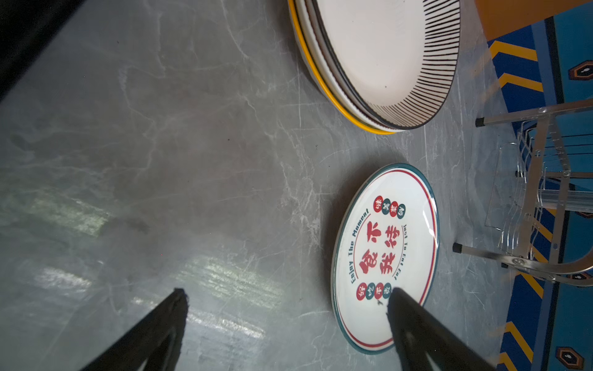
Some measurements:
Which side would I find the plate at (386,250) on relative to my fingers, left or right?
Right
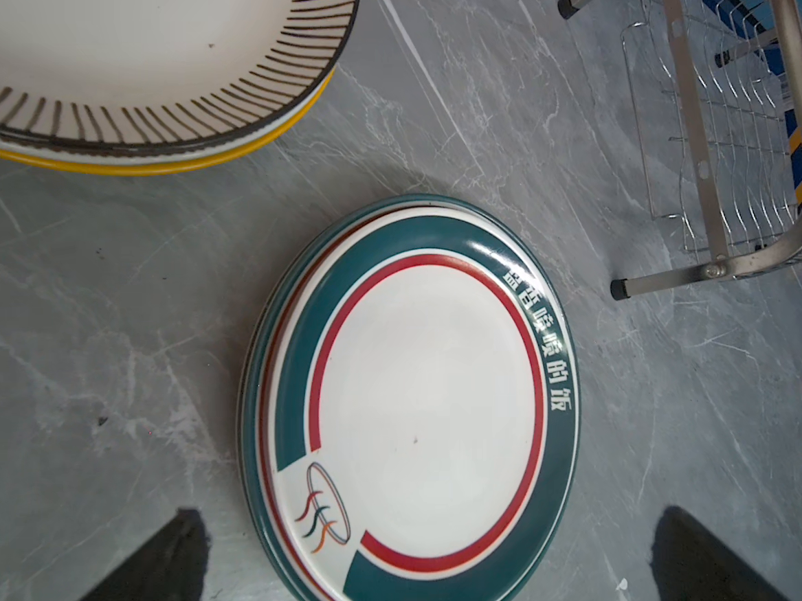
Which side would I find the plate at (411,387) on relative to my fingers, left or right?
Left
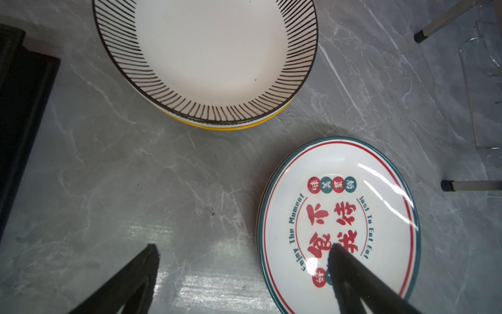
Which side would I find the plate at (337,196) on relative to my fingers, left or right?
Right
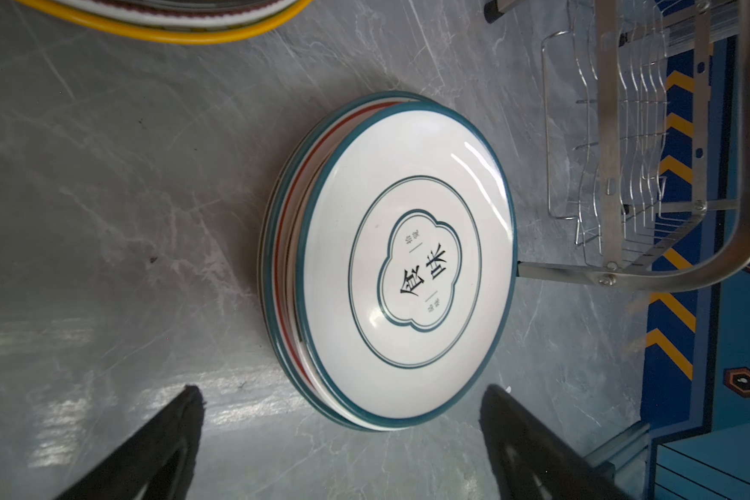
Which side would I find the dish rack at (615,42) on relative to my fingers, left or right?
Right
